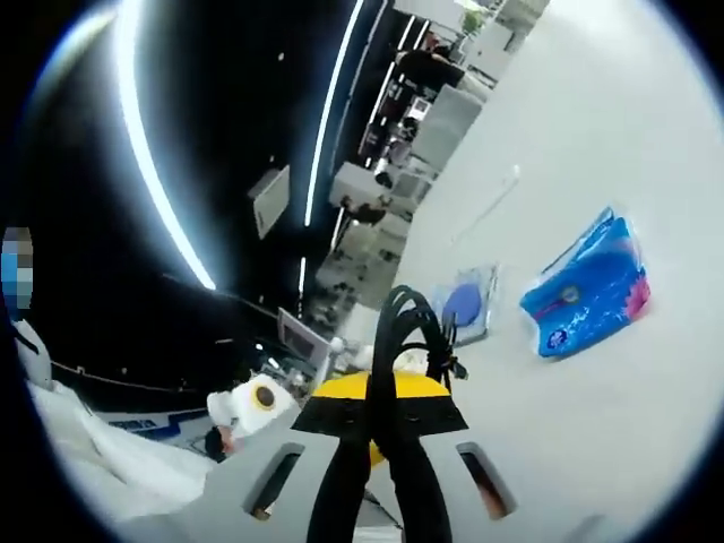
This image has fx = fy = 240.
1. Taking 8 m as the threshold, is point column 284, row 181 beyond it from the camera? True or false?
false
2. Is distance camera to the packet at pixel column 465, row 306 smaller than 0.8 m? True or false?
true
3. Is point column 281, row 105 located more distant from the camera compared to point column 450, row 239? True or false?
true
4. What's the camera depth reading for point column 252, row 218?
3.15 m
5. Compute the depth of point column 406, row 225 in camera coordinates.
4.02 m
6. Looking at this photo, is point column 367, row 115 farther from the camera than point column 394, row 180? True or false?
true
